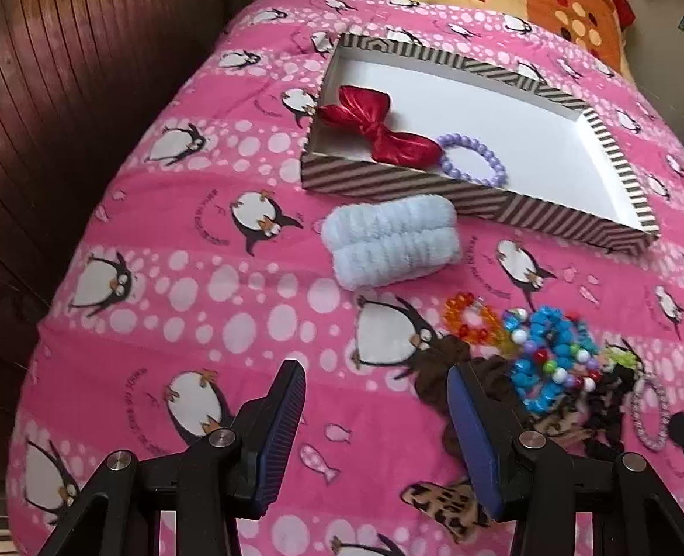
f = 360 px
[INFO] the surface at 488,292 depth value: 23 cm
[INFO] the surface at 502,72 depth: 35 cm
[INFO] the surface at 233,210 z distance from camera: 24 cm
[INFO] measured depth of the surface at 459,475: 17 cm
[INFO] sensor-to-surface at 419,340 distance: 21 cm
[INFO] the surface at 551,314 depth value: 21 cm
[INFO] measured distance the surface at 488,292 to the surface at 459,475: 12 cm
[INFO] camera range to the surface at 251,16: 40 cm
